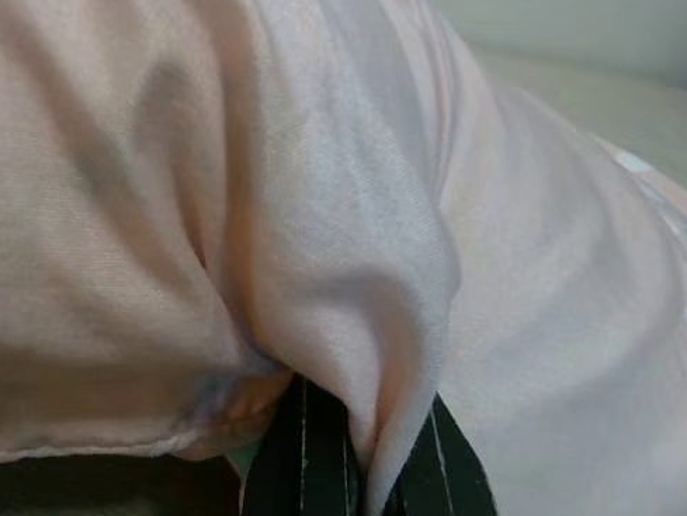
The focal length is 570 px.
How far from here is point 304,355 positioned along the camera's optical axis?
7.1 centimetres

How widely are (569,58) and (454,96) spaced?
93.2 cm

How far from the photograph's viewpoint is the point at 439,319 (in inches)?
2.86

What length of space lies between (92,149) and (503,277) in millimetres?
91

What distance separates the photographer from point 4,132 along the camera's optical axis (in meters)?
0.064

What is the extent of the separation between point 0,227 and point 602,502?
11.6 centimetres

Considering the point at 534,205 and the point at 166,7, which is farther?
the point at 534,205

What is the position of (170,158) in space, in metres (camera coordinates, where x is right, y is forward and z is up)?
(-0.021, 0.070, 0.012)

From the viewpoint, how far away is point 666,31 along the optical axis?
0.977 m

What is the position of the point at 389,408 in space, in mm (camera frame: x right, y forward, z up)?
(6, 73, -19)

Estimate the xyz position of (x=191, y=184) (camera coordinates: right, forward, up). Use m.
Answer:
(-0.019, 0.071, 0.009)

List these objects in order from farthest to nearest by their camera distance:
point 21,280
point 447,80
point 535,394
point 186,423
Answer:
point 447,80
point 535,394
point 186,423
point 21,280

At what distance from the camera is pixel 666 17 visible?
95.9 cm

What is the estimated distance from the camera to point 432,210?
0.078 metres

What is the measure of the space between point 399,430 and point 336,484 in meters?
0.010

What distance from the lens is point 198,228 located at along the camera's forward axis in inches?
2.87

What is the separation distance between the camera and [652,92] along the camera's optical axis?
959mm

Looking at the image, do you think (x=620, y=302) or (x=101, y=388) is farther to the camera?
(x=620, y=302)

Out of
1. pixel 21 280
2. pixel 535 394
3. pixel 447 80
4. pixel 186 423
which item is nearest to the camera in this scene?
pixel 21 280

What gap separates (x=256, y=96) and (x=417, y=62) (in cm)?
7.4

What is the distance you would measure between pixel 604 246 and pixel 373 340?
0.366 feet

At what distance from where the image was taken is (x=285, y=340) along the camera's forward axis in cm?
7.2

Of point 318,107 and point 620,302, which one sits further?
point 620,302
